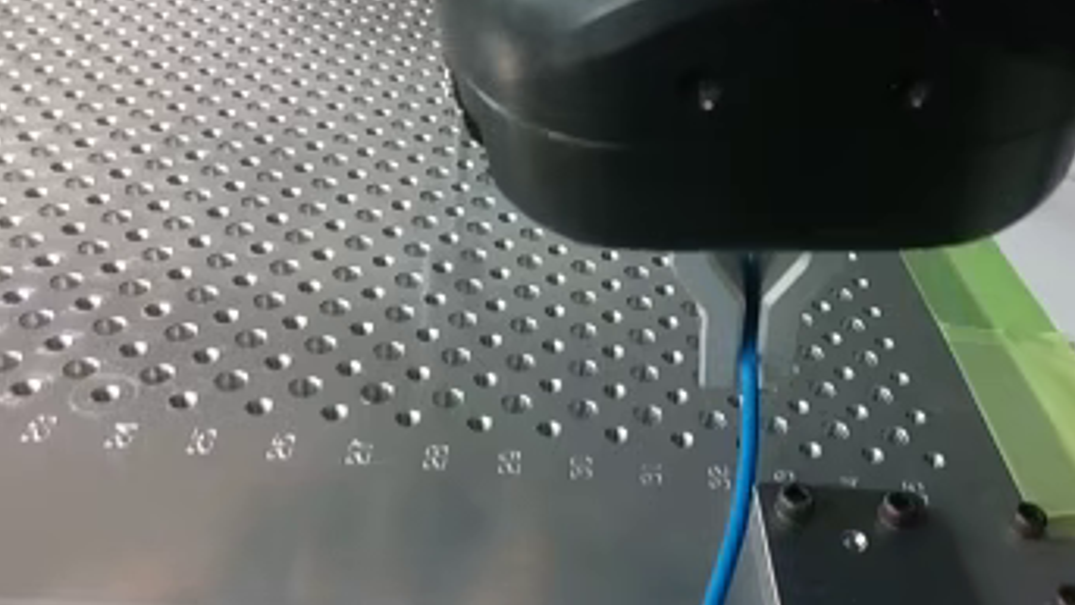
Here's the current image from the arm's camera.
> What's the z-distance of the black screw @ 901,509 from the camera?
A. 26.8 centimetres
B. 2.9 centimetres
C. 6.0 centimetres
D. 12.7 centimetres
A.
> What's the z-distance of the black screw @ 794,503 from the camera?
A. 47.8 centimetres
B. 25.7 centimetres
B.
